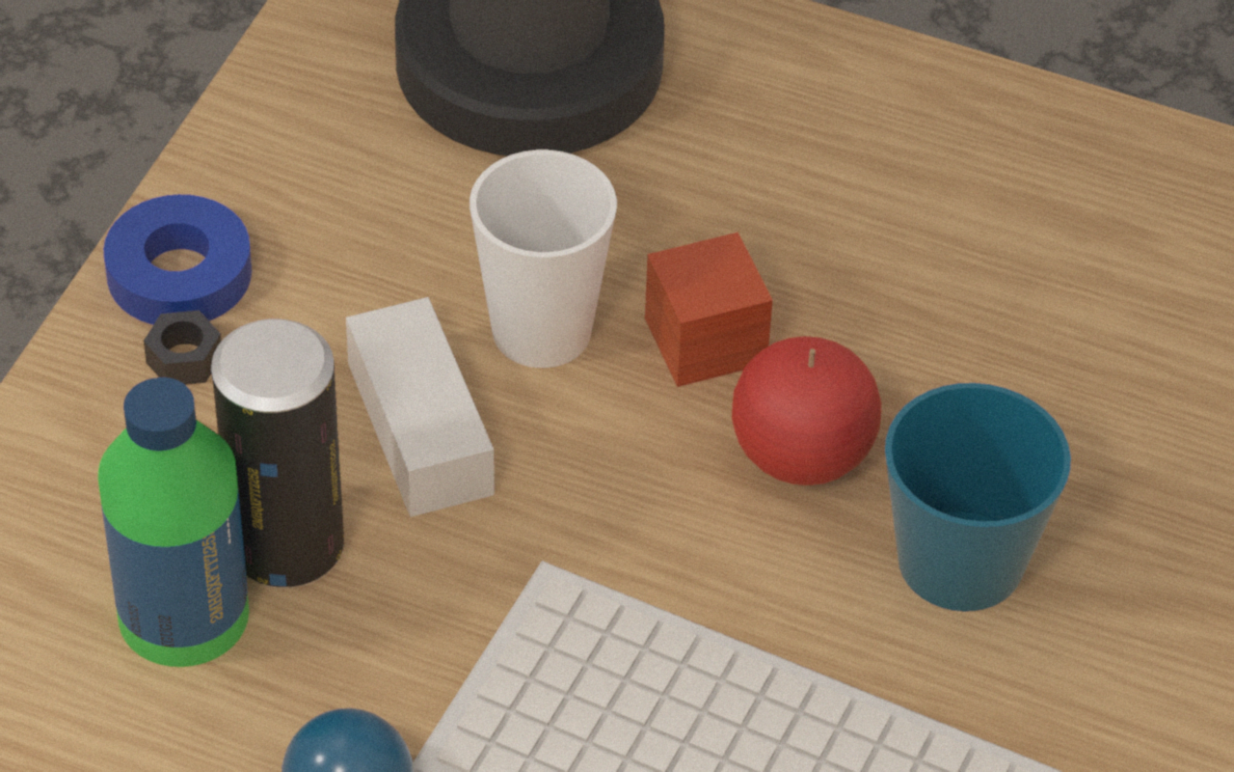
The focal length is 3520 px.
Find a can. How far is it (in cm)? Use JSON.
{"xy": [282, 449], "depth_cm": 153.2}
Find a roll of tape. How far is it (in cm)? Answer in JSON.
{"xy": [171, 233], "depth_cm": 173.8}
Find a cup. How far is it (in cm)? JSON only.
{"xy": [542, 285], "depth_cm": 164.6}
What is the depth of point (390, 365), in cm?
165.6
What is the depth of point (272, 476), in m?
1.55
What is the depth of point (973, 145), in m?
1.81
